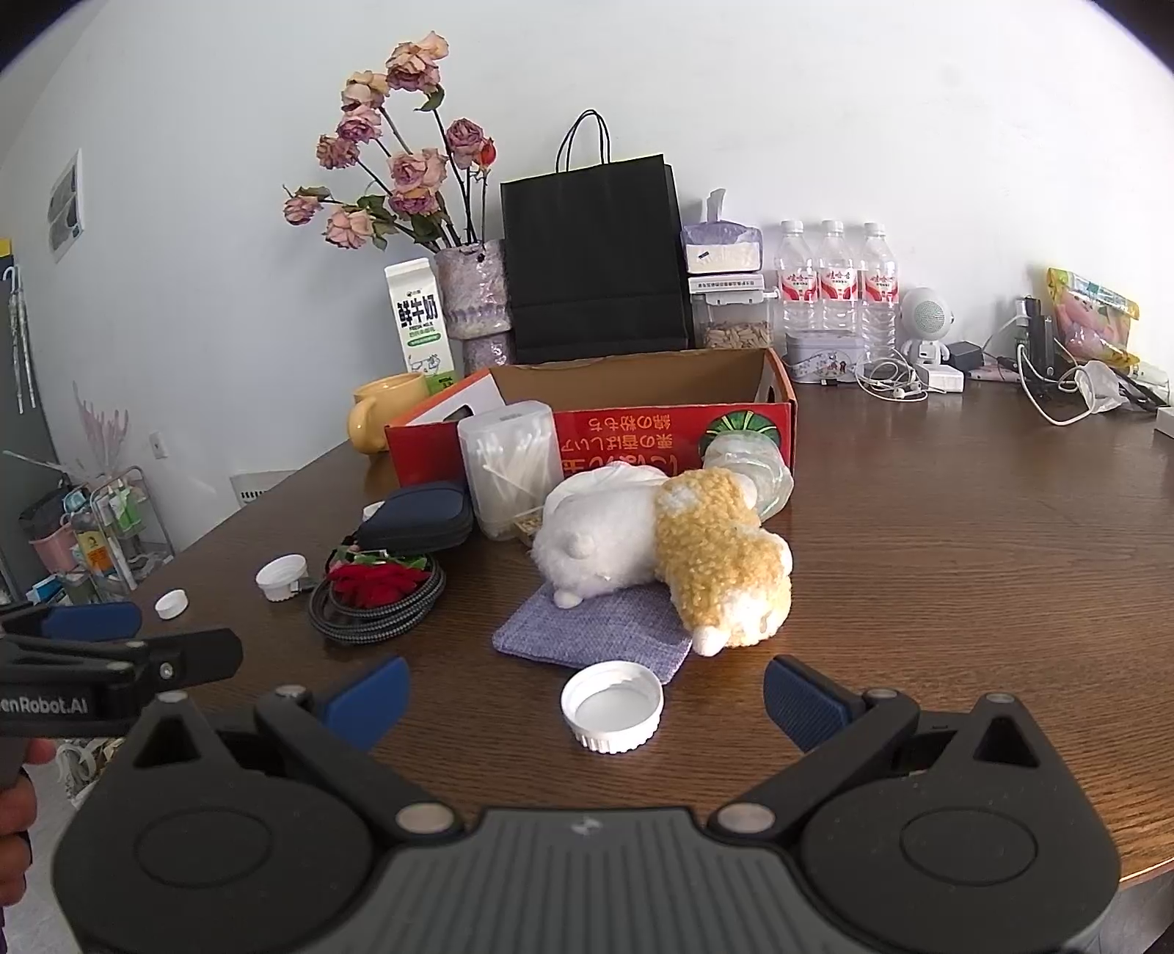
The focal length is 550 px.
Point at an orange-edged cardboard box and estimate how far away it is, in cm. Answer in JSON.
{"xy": [601, 425], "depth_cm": 38.5}
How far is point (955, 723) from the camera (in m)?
0.075
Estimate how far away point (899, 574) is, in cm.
27.6
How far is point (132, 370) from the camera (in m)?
1.212
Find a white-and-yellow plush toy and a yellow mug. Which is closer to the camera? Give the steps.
White-and-yellow plush toy: pixel (723, 568), depth ~ 22.8 cm
Yellow mug: pixel (385, 398), depth ~ 59.5 cm
Depths: 22.8 < 59.5
Answer: white-and-yellow plush toy
